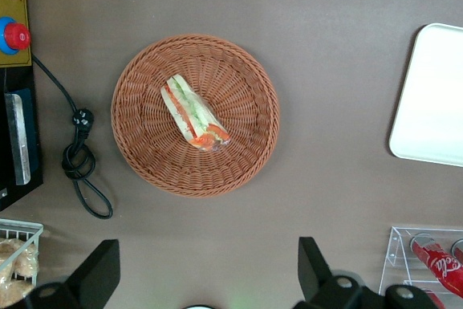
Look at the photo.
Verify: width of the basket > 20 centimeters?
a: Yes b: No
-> a
